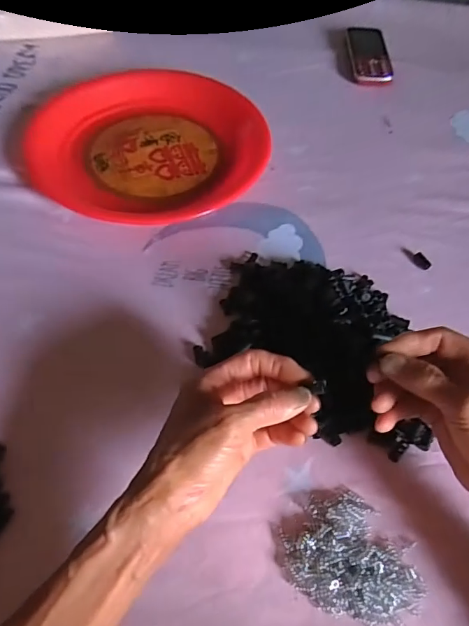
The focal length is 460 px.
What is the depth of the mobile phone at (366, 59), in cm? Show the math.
Edges: (369, 28), (369, 84)
Actual span parallel to the image plane: about 7.7 cm
Span in the image = 84 - 28 = 56 px
Depth = focal length * actual span / span in the image = 460 * 7.7 / 56 = 63.2 cm
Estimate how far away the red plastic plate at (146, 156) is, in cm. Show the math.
Edges: (20, 147), (271, 147)
Actual span parallel to the image plane: about 28.8 cm
Span in the image = 271 - 20 = 251 px
Depth = focal length * actual span / span in the image = 460 * 28.8 / 251 = 52.8 cm
